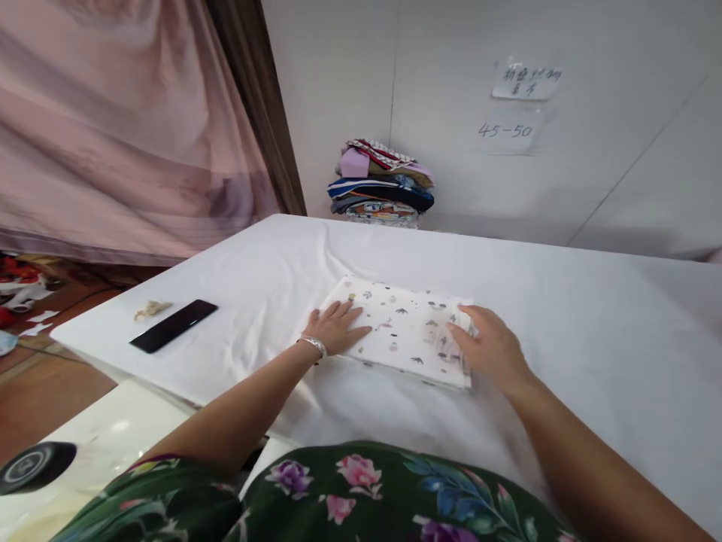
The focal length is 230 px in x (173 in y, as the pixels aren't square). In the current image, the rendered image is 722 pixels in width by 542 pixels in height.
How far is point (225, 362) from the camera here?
42.2 centimetres

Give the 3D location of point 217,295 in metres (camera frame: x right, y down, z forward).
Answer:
(-0.356, 0.082, 0.578)

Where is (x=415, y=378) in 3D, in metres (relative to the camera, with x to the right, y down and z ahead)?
(0.090, 0.235, 0.383)

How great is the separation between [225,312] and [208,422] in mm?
331

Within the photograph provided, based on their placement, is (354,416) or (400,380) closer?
(354,416)

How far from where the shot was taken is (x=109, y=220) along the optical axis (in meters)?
0.87

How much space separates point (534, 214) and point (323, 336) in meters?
1.34

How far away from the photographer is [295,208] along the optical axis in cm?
184.1

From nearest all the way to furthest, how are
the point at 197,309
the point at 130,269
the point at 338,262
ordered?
the point at 197,309 < the point at 338,262 < the point at 130,269

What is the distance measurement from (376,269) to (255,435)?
47.3cm

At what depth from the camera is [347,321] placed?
438 mm

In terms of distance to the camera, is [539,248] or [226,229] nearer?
[539,248]

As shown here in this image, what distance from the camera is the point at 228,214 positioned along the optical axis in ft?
4.51

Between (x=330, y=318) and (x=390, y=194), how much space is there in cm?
77.5

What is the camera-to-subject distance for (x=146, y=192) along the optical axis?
37.13 inches

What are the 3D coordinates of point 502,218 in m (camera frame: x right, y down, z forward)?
(0.763, -0.376, 1.265)

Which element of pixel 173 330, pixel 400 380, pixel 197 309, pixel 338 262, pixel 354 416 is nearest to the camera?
pixel 354 416

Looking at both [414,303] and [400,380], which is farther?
[414,303]

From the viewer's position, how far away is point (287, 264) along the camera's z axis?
0.68m

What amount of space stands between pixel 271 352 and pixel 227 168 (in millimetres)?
1409

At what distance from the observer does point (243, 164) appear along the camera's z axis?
4.503ft

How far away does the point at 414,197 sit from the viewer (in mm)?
980

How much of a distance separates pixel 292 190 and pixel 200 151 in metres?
0.60
